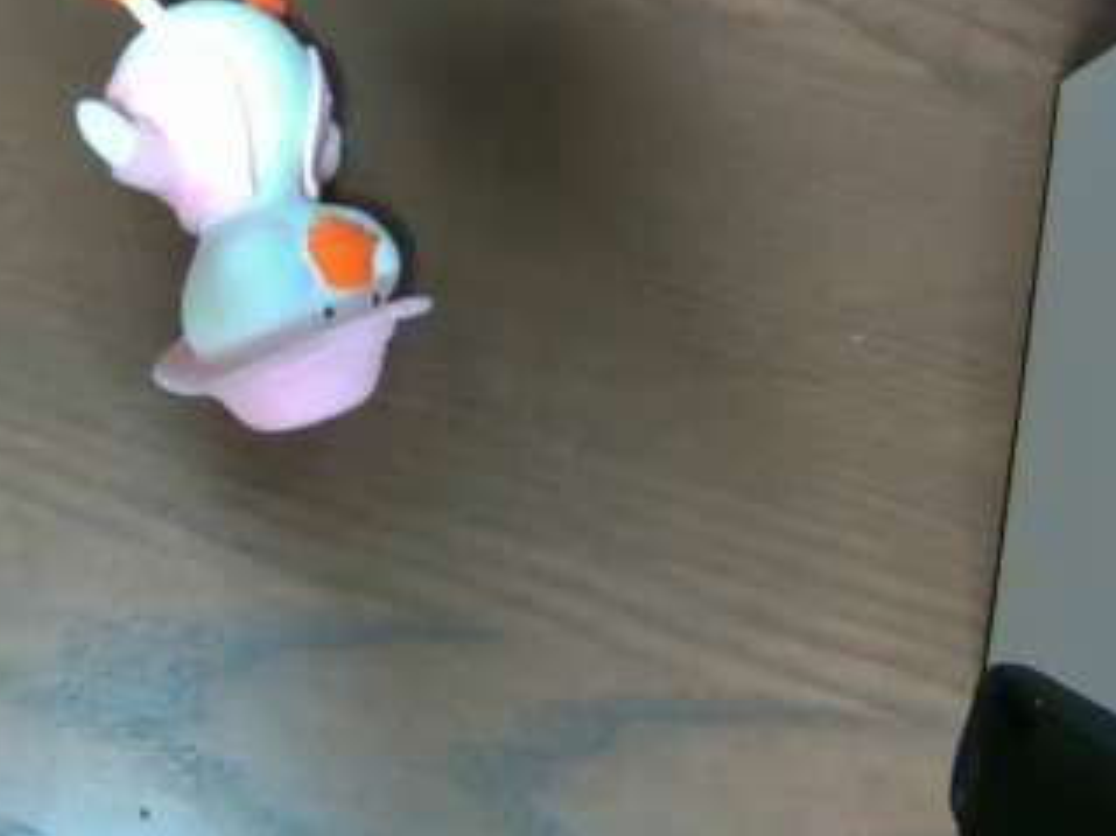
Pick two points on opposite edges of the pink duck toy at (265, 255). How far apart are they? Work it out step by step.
Real span ≈ 10.3 cm
Opposite edges: (188, 1), (317, 422)
Apparent span = √((317 - 188)² + (422 - 1)²) = 440 px
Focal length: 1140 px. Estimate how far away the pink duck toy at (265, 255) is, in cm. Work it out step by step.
Depth = focal length · real span / apparent span = 1140 · 10.3 / 440 = 26.7 cm
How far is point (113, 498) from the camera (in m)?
0.29
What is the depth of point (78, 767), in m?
0.27
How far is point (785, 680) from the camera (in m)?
0.29
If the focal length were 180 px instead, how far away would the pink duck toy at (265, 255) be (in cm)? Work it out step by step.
Depth = focal length · real span / apparent span = 180 · 10.3 / 440 = 4.2 cm
